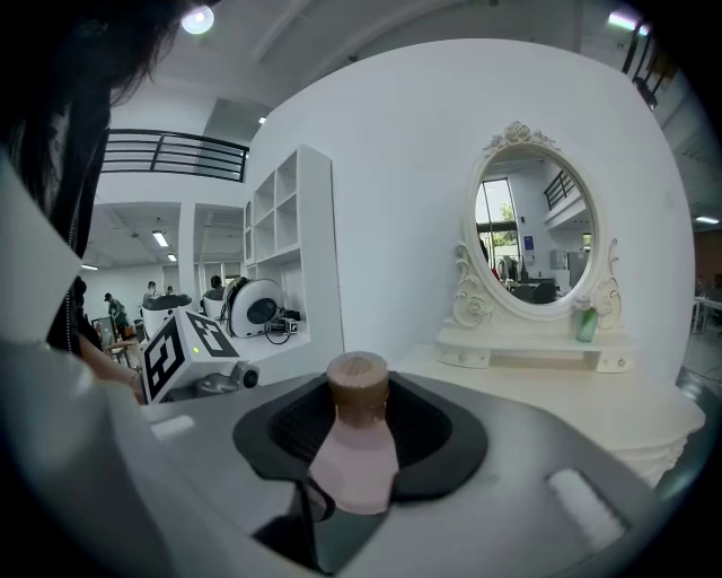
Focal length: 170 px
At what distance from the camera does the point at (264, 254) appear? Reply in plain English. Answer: Close to 127.3 cm.
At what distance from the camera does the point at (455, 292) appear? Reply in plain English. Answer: Close to 62.3 cm.
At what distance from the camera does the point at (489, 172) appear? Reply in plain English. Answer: Close to 46.5 cm.
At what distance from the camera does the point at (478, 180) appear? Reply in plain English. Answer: Close to 48.0 cm.
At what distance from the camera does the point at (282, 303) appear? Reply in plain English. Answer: Close to 98.3 cm.
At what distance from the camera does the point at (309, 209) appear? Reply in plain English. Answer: Close to 87.6 cm.
